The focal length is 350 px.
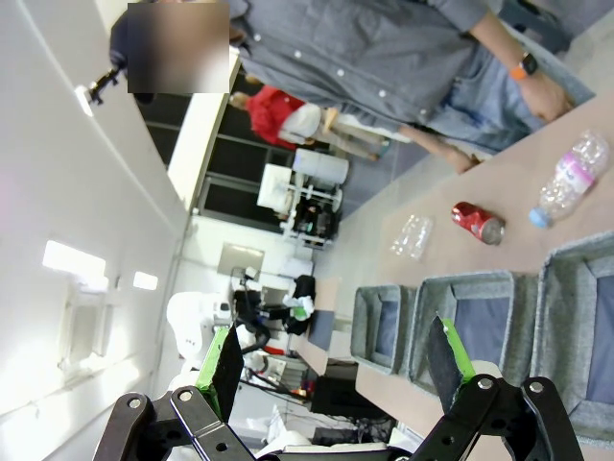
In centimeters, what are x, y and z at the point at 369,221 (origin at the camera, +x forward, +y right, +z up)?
(375.7, 69.9, 17.7)

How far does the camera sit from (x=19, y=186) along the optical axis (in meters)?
1.469

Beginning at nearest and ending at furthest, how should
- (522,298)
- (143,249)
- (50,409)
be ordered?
(522,298) < (50,409) < (143,249)

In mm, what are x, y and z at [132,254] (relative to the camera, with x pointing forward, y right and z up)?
(3553, -1883, -188)

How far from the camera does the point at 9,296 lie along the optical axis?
1483 mm

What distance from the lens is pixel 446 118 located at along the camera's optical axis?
69.3 cm

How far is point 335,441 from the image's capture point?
271.5 centimetres

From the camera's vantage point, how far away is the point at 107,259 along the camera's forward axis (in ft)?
9.580

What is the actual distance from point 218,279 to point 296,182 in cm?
222.8

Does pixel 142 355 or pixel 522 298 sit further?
pixel 142 355

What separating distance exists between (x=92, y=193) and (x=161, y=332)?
3404mm

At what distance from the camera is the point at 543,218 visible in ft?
1.443

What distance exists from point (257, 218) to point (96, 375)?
3817mm

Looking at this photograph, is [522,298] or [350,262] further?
[350,262]

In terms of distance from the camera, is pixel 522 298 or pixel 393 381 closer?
pixel 522 298

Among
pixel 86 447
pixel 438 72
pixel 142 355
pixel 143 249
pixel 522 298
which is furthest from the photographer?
pixel 142 355

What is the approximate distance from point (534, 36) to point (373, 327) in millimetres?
1750

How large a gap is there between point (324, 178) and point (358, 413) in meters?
3.075

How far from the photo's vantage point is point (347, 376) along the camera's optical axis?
6.633 feet

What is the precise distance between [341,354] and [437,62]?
7.533 ft

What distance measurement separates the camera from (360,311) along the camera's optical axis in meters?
1.040

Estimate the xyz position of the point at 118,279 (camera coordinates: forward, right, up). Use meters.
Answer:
(3.230, -1.893, -0.418)

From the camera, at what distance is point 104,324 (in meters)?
2.967
